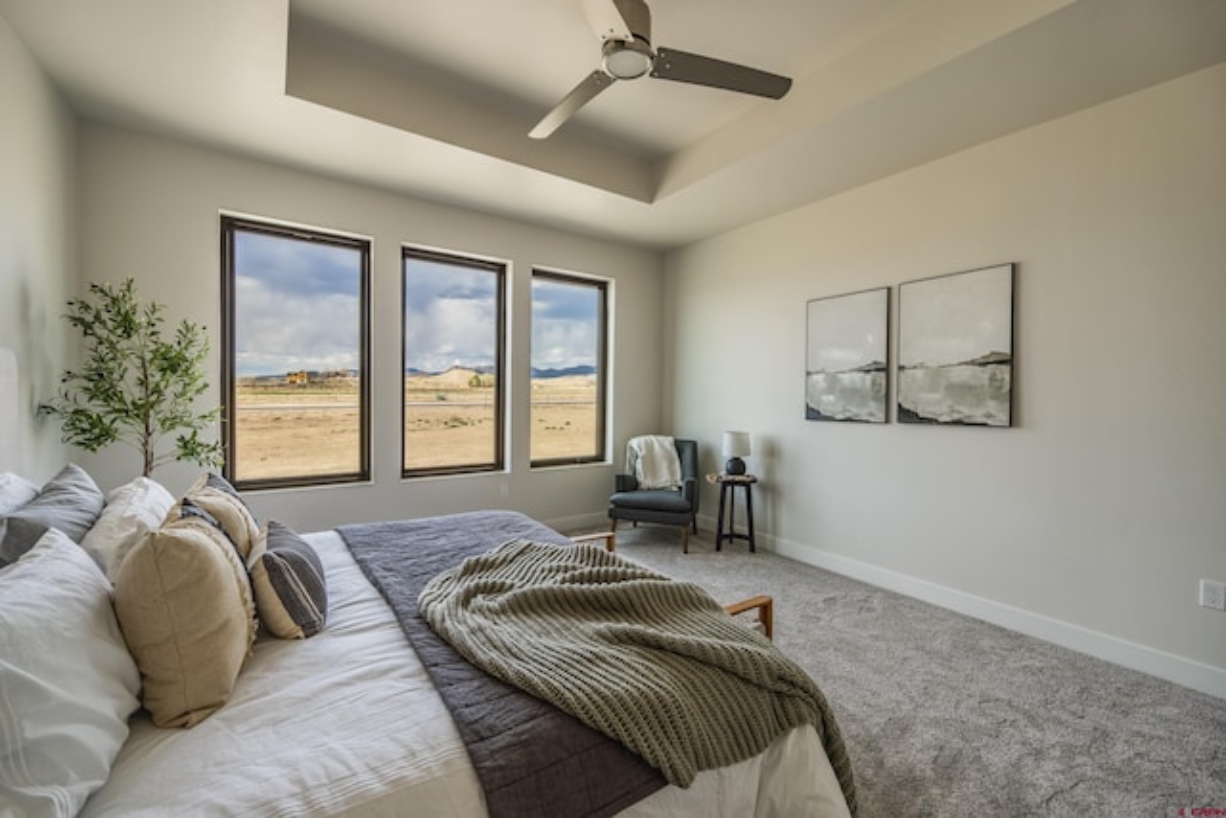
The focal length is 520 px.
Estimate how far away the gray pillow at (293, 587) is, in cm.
151.2
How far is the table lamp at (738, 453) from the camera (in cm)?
420.7
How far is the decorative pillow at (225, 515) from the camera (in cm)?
175.0
